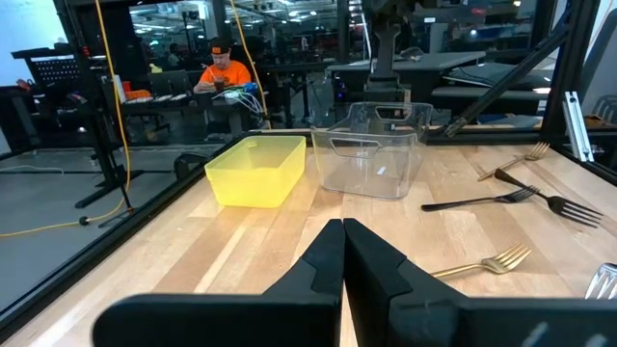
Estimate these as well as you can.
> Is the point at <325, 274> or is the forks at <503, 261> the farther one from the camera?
the forks at <503, 261>
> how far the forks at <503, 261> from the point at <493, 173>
approximately 26.3 cm
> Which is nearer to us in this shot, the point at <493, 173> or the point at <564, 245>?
the point at <564, 245>
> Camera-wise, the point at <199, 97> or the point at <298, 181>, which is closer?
the point at <298, 181>
